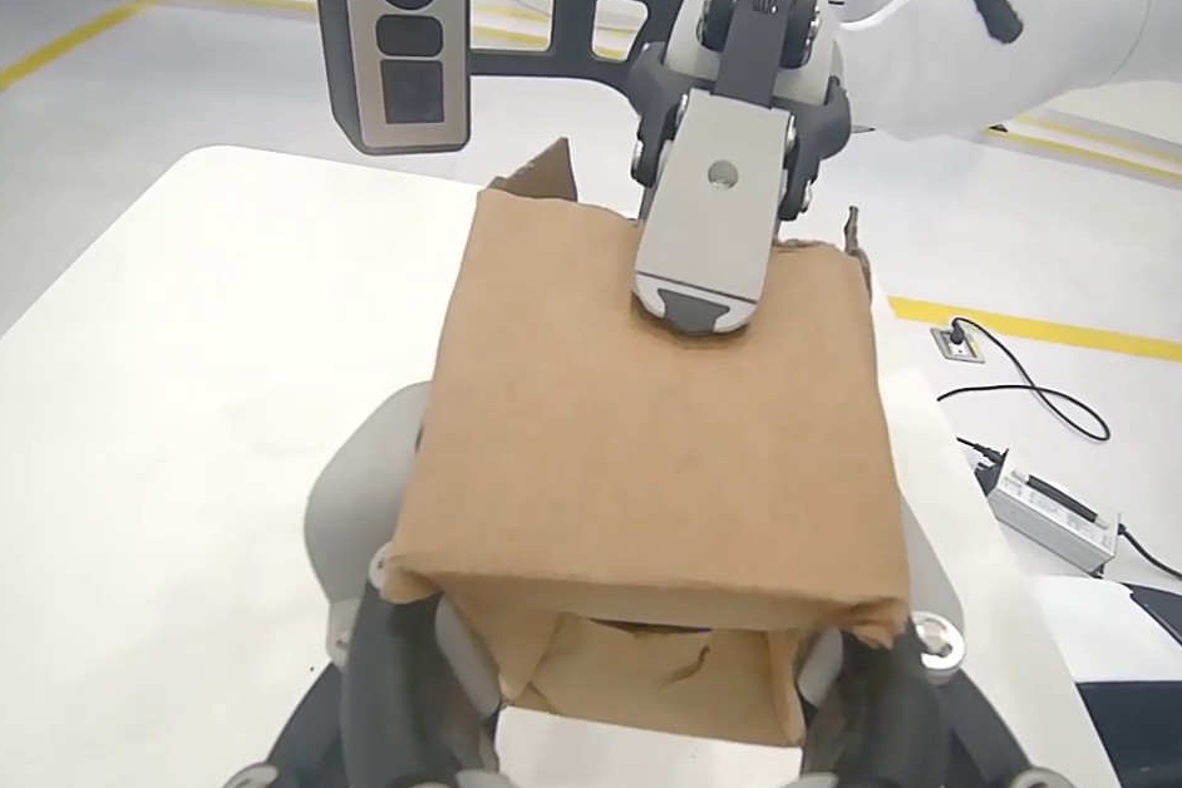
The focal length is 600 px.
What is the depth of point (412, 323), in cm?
38.6
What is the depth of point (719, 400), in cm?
9.3
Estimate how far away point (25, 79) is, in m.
1.68
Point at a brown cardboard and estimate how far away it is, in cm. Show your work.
Position in the image: (612, 476)
Endpoints: (430, 396), (900, 509)
Span in pixels = sqrt((900 - 430)^2 + (509 - 396)^2) = 483 px
True span ≈ 7.2 cm
Depth = focal length * true span / span in pixels = 600 * 7.2 / 483 = 8.9 cm
